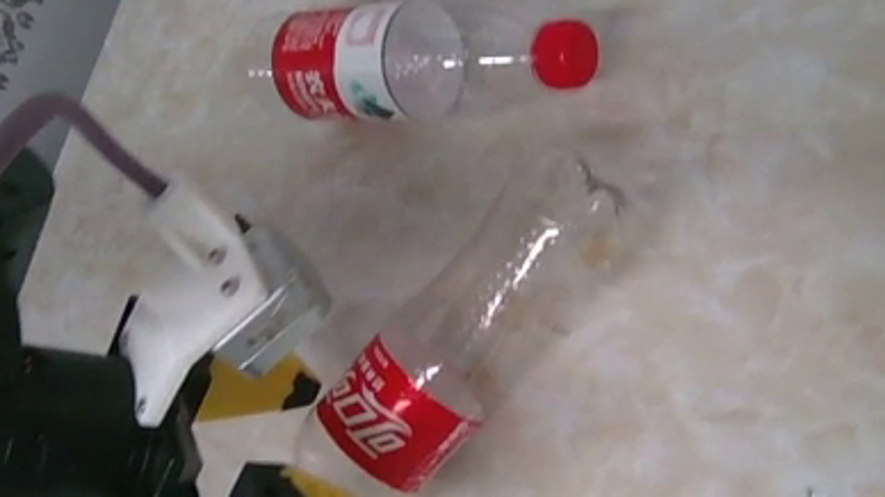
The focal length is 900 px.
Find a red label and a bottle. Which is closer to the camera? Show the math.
Red label: at (377, 413), depth ≈ 38.2 cm
Bottle: at (427, 58), depth ≈ 45.8 cm
Depths: 38.2 < 45.8
Closer to the camera: red label
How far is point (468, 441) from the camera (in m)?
0.426
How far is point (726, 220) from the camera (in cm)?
38.7
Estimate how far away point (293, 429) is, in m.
0.493
